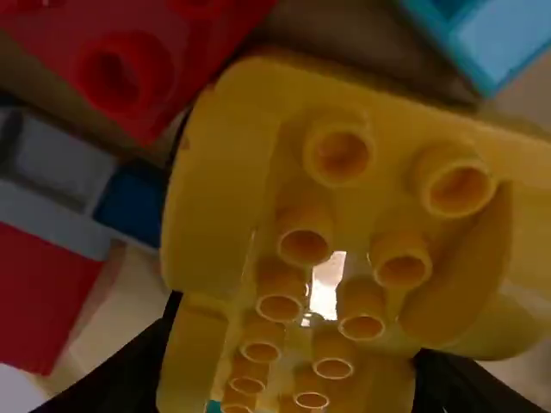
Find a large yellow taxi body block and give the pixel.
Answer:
[310, 207]

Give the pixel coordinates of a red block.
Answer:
(128, 68)

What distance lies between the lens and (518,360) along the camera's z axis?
0.11m

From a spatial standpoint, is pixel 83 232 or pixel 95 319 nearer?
pixel 83 232

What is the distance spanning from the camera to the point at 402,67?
62 mm

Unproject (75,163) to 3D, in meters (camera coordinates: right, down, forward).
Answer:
(-0.040, -0.009, 0.065)

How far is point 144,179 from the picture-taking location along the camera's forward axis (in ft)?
0.22

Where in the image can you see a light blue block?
(495, 39)

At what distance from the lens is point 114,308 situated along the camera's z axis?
113mm

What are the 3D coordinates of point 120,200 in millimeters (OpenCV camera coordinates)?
(-33, -2, 68)

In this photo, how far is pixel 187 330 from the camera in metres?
0.07

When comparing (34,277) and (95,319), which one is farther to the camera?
(95,319)

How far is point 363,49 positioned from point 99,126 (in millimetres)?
57

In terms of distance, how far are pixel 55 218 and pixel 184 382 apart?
42 millimetres

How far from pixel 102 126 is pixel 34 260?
3.2 cm

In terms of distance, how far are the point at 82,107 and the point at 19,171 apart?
18mm

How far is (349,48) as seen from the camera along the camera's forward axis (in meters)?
0.06

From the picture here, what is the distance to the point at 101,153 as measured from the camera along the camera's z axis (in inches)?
2.54

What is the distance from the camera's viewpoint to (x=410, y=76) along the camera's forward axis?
62 millimetres
